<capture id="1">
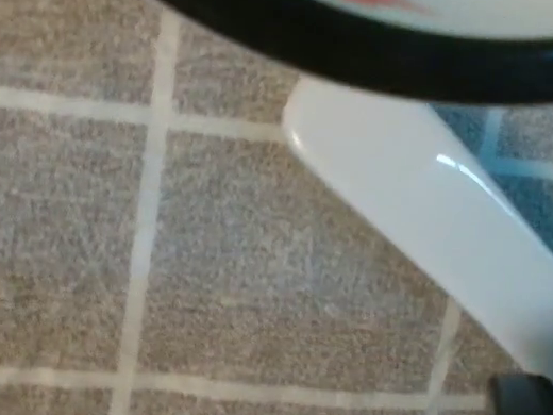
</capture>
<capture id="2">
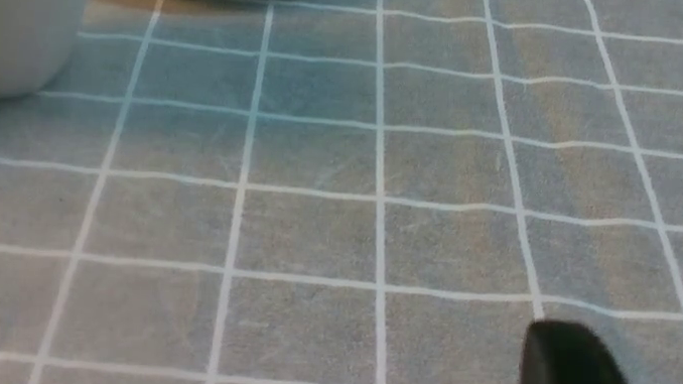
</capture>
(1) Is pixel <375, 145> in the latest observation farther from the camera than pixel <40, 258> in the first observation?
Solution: yes
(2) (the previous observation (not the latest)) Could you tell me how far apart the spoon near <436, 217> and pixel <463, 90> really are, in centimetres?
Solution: 5.7 cm
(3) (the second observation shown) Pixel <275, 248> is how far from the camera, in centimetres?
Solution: 29.7 cm
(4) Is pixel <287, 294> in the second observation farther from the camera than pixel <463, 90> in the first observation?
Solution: yes
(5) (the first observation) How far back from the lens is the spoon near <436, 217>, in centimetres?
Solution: 13.6 cm
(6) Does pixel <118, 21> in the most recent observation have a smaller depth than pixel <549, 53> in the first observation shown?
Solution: no
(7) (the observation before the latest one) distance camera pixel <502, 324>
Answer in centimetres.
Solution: 14.1 cm
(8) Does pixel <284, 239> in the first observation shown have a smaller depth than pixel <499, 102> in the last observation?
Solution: yes
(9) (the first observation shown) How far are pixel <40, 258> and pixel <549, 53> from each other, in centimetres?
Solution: 7.9 cm
